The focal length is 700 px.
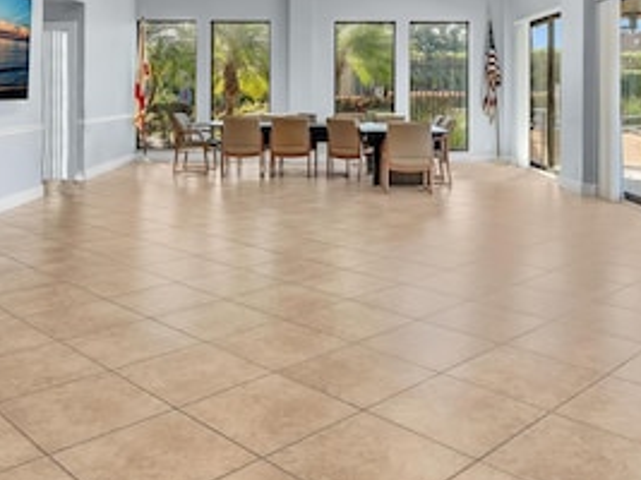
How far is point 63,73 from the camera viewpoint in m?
9.77

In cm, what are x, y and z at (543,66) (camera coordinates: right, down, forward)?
(361, -284, 1109)

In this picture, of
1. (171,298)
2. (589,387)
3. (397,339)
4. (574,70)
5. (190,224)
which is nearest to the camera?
(589,387)

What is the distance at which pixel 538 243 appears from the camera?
6.03m

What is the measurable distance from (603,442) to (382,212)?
5.11 meters

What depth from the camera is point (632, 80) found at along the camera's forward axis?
7860 millimetres

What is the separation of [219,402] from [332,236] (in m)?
3.48

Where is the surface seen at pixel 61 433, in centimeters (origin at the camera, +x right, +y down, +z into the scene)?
(-94, 68, 268)

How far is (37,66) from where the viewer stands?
25.9ft

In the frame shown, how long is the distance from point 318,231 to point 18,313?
300 centimetres

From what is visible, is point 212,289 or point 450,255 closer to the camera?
point 212,289

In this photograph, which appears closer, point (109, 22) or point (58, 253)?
point (58, 253)

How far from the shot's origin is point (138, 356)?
3433mm

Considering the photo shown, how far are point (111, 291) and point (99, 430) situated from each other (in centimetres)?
195

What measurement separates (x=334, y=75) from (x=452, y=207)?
538 centimetres

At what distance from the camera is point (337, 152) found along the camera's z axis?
9.97m

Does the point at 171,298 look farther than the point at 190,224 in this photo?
No

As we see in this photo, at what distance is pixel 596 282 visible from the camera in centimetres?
481

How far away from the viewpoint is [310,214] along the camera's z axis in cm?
742

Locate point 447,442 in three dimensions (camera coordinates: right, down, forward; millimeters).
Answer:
(449, 699, 2608)

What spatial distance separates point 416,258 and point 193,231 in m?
2.15

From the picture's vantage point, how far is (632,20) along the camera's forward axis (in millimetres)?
7763

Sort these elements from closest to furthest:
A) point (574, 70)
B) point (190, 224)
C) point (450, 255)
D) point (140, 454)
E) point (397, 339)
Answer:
1. point (140, 454)
2. point (397, 339)
3. point (450, 255)
4. point (190, 224)
5. point (574, 70)
